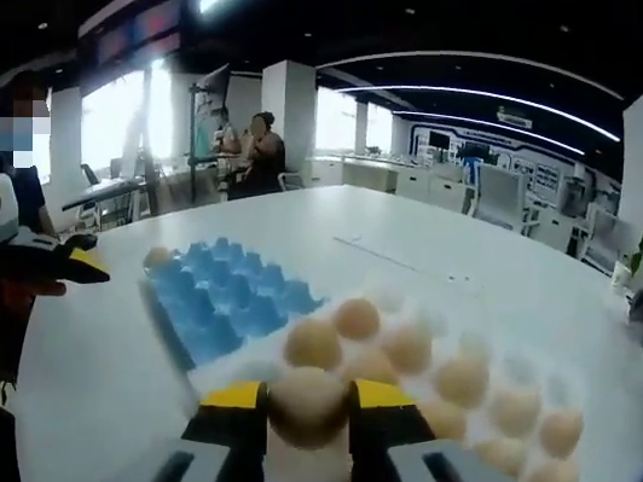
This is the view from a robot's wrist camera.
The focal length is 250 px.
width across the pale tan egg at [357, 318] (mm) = 39
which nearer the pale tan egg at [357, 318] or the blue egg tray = pale tan egg
